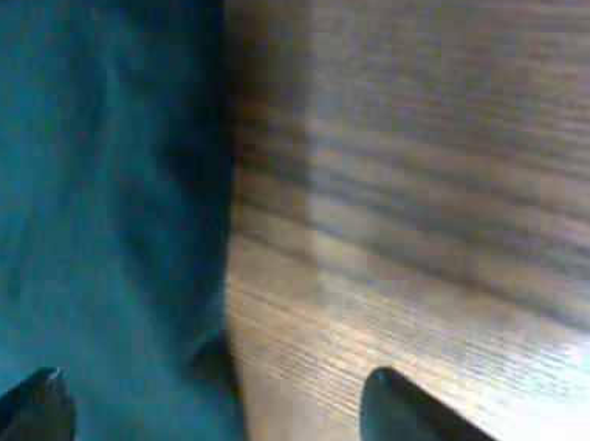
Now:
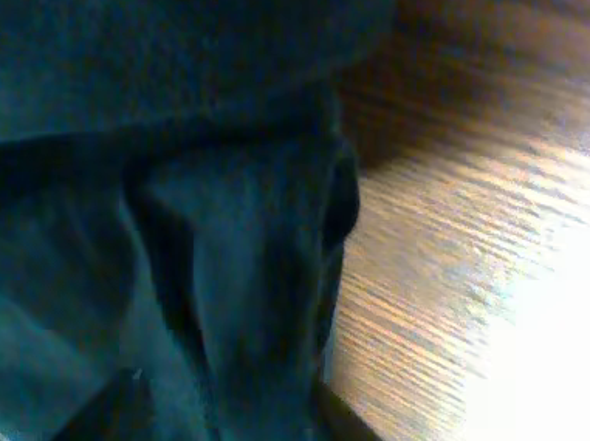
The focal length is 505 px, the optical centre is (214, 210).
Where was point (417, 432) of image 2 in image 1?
out of view
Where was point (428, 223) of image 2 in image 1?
[324, 403]
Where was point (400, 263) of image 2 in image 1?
[308, 437]
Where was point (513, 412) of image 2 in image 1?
out of view
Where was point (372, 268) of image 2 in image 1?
out of view
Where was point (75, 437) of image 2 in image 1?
on the gripper
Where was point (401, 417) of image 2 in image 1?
out of view
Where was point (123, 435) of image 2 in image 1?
on the gripper
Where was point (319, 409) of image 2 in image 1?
on the gripper
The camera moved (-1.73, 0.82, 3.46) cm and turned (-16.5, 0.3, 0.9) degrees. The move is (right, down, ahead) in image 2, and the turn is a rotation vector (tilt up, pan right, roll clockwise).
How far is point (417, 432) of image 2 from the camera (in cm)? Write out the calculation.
Match in image 1: out of view, so can't triangulate
Depth by eye ≈ 13.4 cm
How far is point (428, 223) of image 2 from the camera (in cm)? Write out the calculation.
Match in image 1: (324, 403)
Lens distortion: small
Without the rotation = (324, 403) rotated by (16.5, -0.3, -0.9) degrees = (316, 247)
Shift in x = 316 − 428 = -112 px
Pixels from centre = 316 − 214 = 102 px
Depth = (focal length × move right − pixels from centre × move ahead) / shift = (505 × (-1.73) − 102 × 3.46) / (-112) = (-873.65 − 352.92) / (-112) = -1226.57 / (-112) = 11.0 cm
